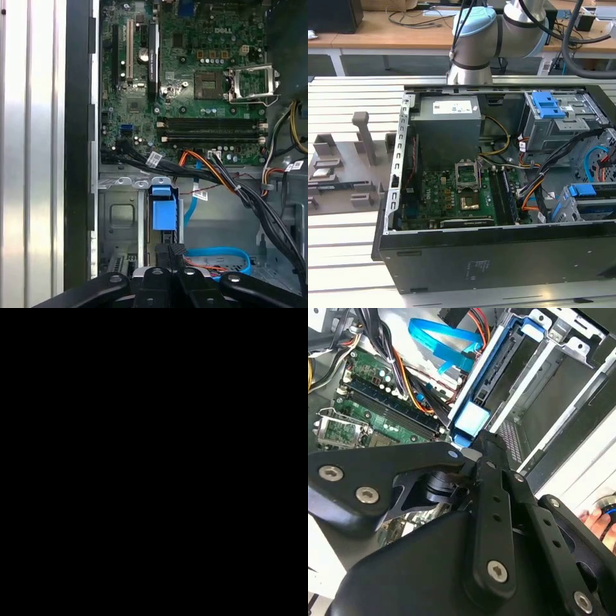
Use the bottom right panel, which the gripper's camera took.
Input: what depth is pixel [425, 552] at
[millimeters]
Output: 70
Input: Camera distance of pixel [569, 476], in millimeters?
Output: 426
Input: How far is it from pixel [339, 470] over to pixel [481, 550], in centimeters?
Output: 4.8
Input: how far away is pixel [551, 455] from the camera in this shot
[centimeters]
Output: 21.4
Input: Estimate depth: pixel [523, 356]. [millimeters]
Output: 195
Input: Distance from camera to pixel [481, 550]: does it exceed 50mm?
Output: Yes
